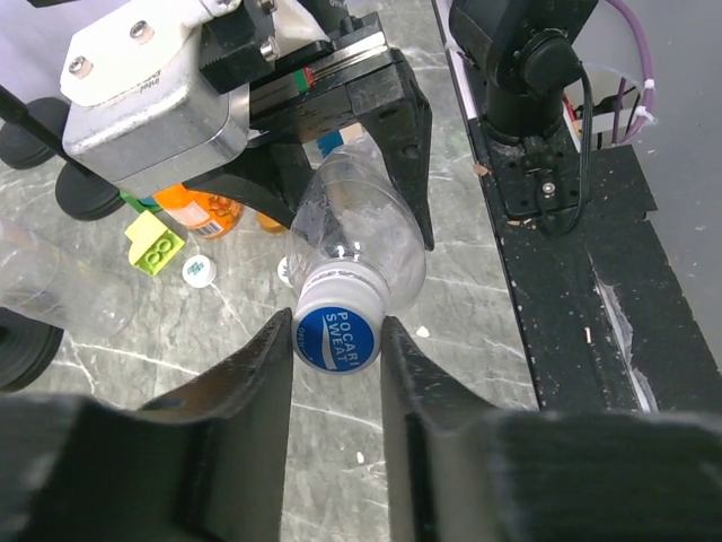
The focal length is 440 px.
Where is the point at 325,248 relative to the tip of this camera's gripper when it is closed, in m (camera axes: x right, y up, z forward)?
(-0.007, 0.027, 0.013)

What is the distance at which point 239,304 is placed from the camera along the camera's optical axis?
1.326 ft

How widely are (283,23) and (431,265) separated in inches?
10.40

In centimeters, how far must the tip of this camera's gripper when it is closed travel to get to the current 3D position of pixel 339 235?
3.5

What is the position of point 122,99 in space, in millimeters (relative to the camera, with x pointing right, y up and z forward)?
(-56, 41, 102)

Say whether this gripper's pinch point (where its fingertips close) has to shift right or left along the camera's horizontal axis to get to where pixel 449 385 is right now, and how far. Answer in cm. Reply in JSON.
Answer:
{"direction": "right", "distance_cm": 2.4}

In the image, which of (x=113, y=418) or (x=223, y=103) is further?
(x=223, y=103)

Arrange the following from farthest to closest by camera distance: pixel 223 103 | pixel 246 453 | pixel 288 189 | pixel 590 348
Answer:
pixel 590 348 → pixel 288 189 → pixel 223 103 → pixel 246 453

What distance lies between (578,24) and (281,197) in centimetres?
23.7

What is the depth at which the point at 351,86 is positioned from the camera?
0.148 m

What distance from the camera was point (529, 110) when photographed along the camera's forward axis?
353 mm

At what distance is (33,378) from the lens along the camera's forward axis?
1.388 feet

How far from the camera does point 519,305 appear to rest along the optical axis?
0.343m

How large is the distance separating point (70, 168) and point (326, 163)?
1.489 ft

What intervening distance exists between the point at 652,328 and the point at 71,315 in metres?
0.464

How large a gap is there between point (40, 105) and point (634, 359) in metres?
0.735

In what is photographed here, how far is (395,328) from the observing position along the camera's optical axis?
5.07 inches

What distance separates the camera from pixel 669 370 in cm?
29.8

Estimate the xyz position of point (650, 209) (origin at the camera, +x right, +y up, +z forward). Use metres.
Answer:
(0.230, 0.051, 0.345)

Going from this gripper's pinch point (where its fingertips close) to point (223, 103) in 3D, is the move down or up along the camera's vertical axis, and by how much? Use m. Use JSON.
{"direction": "up", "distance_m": 0.059}

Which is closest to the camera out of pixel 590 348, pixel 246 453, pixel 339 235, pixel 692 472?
pixel 692 472

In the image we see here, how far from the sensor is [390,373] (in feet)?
0.322

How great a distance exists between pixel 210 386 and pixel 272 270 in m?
0.329

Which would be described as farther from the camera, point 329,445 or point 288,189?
point 329,445

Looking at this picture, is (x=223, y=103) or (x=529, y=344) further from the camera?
(x=529, y=344)

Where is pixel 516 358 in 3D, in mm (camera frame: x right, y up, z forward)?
(117, -63, 329)

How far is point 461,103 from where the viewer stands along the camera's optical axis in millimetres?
434
